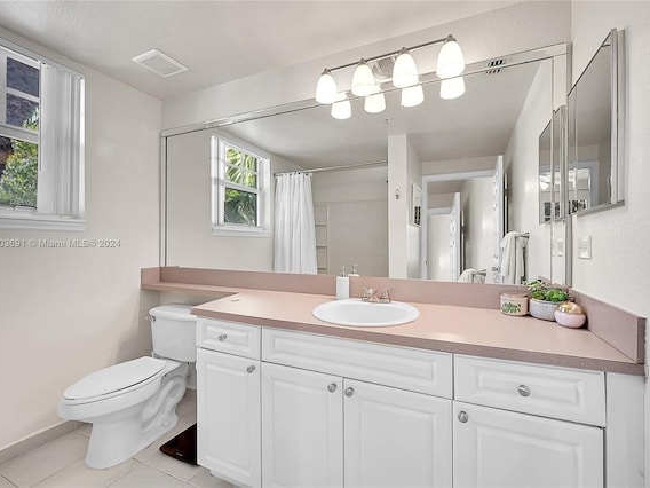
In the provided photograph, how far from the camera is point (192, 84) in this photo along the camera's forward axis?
219cm

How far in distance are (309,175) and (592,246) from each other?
1438mm

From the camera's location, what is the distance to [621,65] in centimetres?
82

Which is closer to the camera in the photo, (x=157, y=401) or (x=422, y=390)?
(x=422, y=390)

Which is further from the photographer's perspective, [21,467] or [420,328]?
[21,467]

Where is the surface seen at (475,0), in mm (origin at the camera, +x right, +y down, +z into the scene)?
(696, -1117, 1341)

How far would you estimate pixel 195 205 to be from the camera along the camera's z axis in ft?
7.79

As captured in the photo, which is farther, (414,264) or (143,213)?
(143,213)

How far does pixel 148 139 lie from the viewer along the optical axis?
2359 millimetres

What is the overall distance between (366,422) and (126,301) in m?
1.97

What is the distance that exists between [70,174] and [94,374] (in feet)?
3.95

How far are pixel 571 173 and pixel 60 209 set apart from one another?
270 cm

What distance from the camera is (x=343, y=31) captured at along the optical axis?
1.58m

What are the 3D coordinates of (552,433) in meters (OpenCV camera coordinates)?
(0.65, 0.54, 0.82)

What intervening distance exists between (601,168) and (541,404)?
761 millimetres

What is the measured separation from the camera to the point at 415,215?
62.4 inches

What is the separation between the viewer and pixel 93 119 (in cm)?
202

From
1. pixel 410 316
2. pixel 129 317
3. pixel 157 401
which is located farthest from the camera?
pixel 129 317

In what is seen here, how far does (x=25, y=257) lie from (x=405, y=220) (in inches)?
82.7

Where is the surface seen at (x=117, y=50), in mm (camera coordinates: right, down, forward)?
(-1216, -1137, 1834)

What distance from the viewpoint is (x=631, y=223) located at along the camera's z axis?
2.52ft

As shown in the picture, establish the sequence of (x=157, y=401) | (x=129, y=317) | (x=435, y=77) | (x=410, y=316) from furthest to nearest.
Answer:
(x=129, y=317) > (x=157, y=401) > (x=435, y=77) > (x=410, y=316)

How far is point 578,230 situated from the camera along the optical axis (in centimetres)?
111
